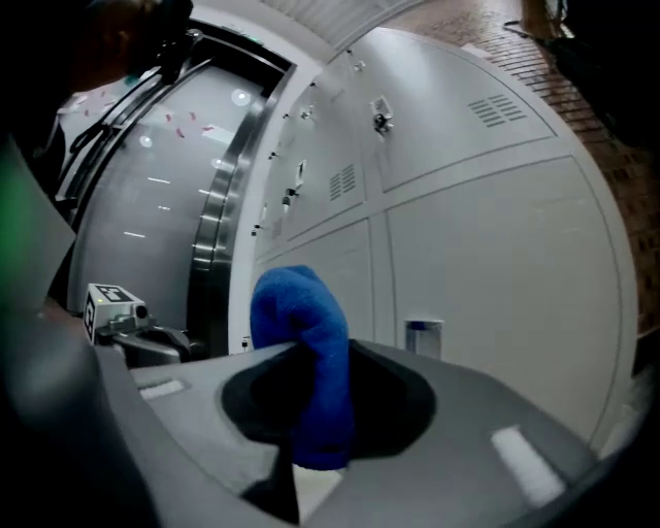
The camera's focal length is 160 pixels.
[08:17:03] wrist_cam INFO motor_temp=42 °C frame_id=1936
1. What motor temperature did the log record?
The log recorded a motor temperature of 42 °C.
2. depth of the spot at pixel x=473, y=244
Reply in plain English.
Its depth is about 12.7 cm.
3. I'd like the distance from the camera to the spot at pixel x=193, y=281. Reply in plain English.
It's 61.3 cm away.
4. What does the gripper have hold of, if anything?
A blue cloth
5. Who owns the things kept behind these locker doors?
I can't tell from the photo who owns anything inside the lockers.
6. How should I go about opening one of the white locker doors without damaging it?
Make sure it's unlocked first, then pull it open gently rather than forcing it.
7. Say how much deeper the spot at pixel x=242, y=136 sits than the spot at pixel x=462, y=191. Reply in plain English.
The gap is 73.3 cm.
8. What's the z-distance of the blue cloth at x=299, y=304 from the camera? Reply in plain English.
9.1 cm or so.
